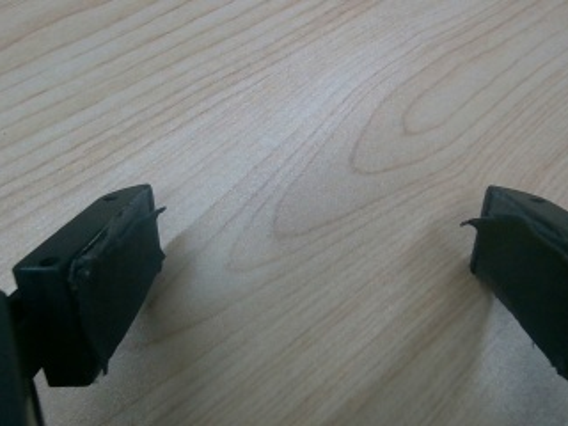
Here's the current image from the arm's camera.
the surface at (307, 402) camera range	3.7 in
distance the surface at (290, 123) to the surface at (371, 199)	1.4 in
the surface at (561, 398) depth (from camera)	3.7 in
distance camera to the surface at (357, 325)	3.9 in
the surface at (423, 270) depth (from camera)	4.2 in
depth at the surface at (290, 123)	4.8 in
